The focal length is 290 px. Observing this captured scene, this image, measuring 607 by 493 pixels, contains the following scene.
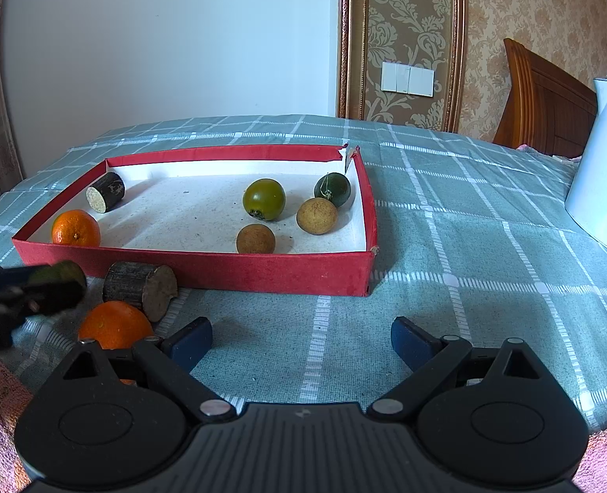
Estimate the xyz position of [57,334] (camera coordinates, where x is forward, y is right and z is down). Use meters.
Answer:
(0.138, -0.164, 0.058)

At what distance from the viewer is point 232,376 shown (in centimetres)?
13.2

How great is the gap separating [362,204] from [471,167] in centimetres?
27.5

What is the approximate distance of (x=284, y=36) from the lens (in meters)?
0.701

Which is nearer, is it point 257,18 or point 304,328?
point 304,328

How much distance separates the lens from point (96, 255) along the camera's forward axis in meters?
0.163

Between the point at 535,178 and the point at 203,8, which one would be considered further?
the point at 203,8

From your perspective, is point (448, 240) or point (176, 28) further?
point (176, 28)

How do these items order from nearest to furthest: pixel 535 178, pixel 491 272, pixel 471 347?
1. pixel 471 347
2. pixel 491 272
3. pixel 535 178

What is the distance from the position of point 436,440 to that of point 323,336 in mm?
114

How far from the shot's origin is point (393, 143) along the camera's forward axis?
0.450 meters

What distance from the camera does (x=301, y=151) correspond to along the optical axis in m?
0.311

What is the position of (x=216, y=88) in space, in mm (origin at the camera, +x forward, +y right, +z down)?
(772, -262, -480)

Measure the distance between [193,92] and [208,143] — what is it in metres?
0.483

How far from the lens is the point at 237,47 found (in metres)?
0.704

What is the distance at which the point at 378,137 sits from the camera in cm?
47.1

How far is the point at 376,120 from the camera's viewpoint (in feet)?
2.616

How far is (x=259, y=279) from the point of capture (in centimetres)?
17.0

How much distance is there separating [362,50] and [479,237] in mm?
681

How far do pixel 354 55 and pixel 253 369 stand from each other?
80.8 cm

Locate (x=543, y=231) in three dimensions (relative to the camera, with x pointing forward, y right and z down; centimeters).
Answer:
(24.8, 26.9, -1.8)

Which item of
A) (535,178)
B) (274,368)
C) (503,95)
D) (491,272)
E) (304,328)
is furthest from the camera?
(503,95)

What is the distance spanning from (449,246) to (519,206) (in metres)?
0.174
